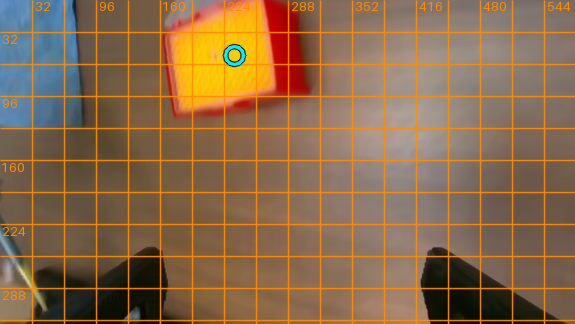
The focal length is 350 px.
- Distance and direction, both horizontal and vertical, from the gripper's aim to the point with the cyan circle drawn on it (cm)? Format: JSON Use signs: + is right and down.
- {"right_cm": -5.5, "down_cm": -0.3}
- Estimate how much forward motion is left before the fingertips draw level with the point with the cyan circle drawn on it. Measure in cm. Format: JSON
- {"result_cm": 22.4}
